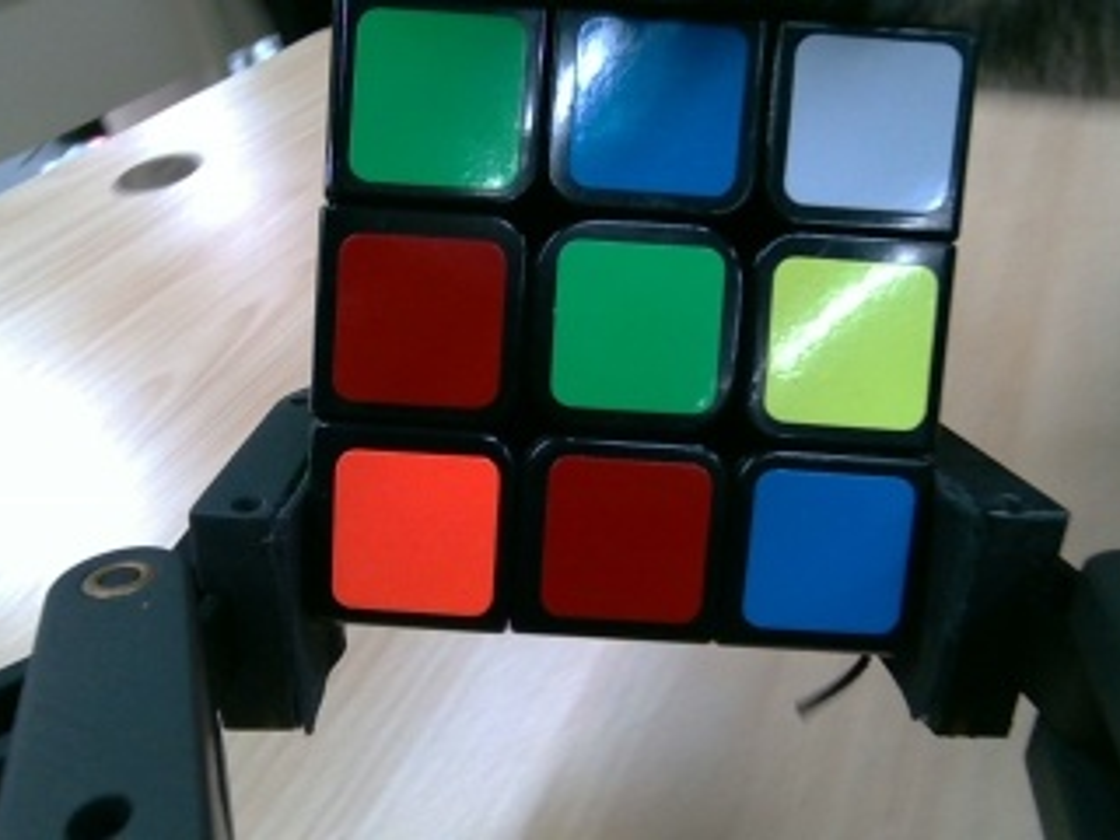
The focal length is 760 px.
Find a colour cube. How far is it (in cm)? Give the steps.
Location: (645, 208)
Opposite edges: (321, 300), (942, 336)
Apparent size = √((942 − 321)² + (336 − 300)²) = 622 px
Physical size ≈ 6.3 cm
Distance = focal length × physical size / apparent size = 760 × 6.3 / 622 = 7.7 cm
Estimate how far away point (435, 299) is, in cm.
7.7
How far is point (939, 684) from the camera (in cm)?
7.5
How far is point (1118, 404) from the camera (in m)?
0.215
